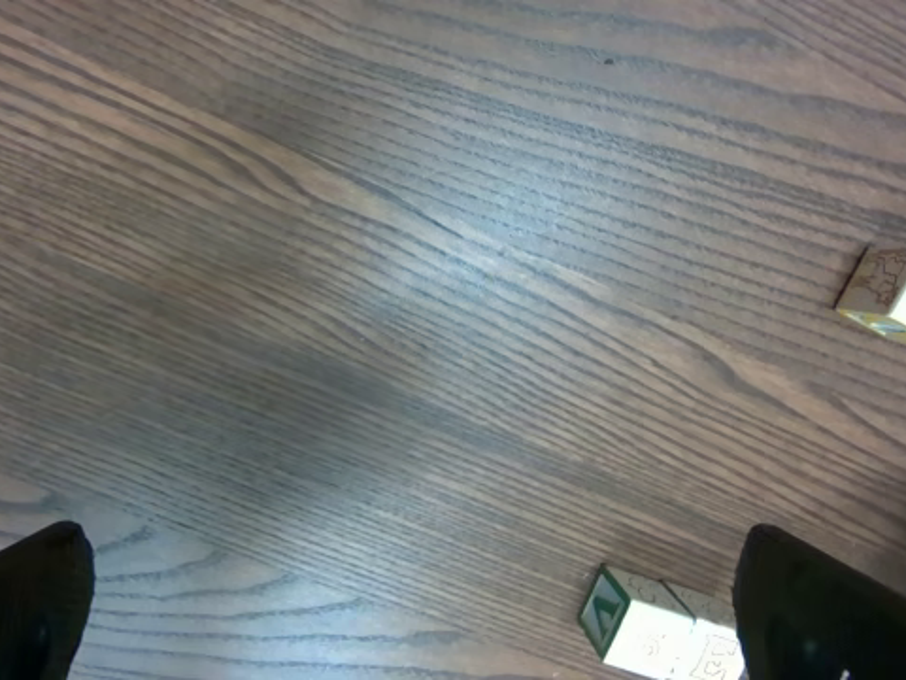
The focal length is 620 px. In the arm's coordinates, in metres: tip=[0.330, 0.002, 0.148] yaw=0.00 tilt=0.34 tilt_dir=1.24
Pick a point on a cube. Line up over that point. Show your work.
Cube: at (706, 648)
Going straight down, the gripper lands at: (357, 371)
Error right in the image: about 0.143 m
Error up in the image: about -0.113 m
Image right, in the arm's axes = (cos(yaw), sin(yaw)) = (cos(0.00), sin(0.00)) = (1.000, 0.000)
Image up, in the arm's axes = (-sin(yaw), cos(yaw)) = (0.000, 1.000)
Move = error right * image right + error up * image up = 0.143 * (1.000, 0.000) + (-0.113) * (0.000, 1.000) = (0.143, -0.113) m
Goal = tip + move = (0.330, 0.002) + (0.143, -0.113) = (0.473, -0.111) m
Length of the move = sqrt(0.143^2 + (-0.113)^2) = 0.182 m
Lined up already (within 0.02 m)? 0.182 >= 0.02, so no
